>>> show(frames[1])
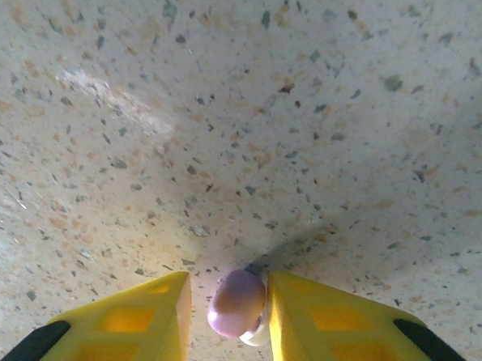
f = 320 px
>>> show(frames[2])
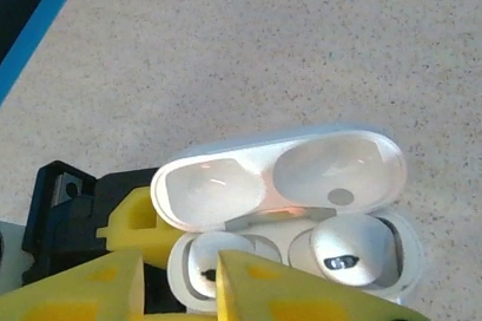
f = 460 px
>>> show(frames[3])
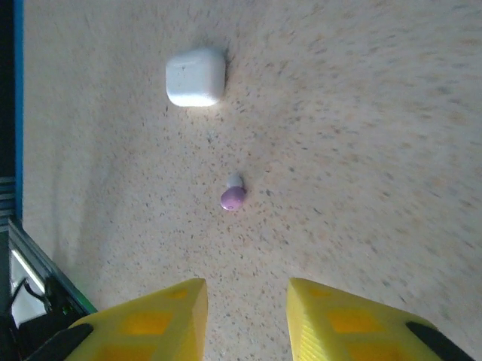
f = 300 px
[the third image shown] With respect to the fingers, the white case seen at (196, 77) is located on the left.
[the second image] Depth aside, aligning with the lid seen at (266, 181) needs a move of 0.8 in right and 0.3 in up.
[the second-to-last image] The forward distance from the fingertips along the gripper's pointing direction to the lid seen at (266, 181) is 0.8 in.
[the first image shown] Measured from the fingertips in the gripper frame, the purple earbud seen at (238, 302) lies 0.1 in right, 0.1 in down and 0.2 in back.
